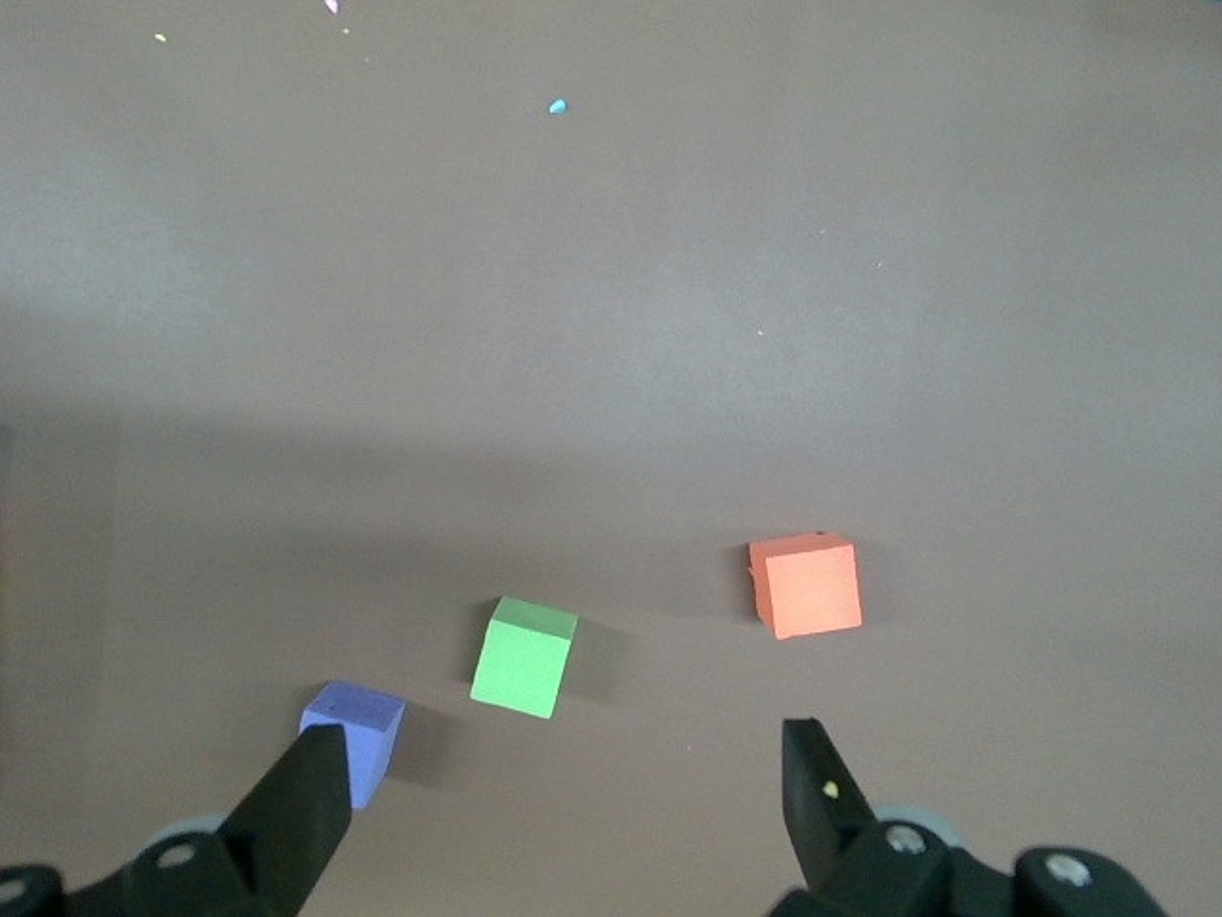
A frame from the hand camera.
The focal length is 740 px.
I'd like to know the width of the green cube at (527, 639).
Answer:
0.06 m, roughly.
